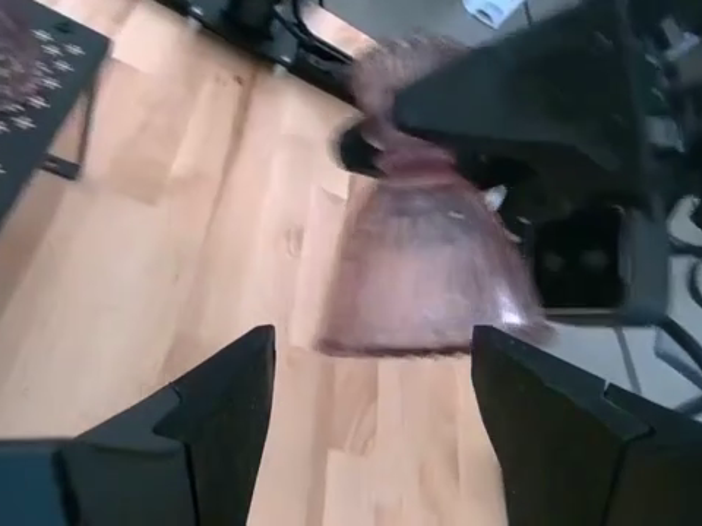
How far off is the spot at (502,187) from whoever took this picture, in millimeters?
206 mm
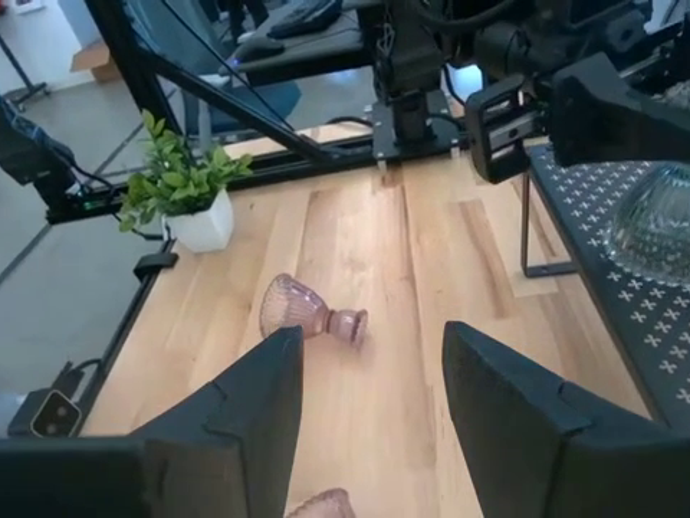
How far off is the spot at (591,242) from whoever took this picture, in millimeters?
299 mm
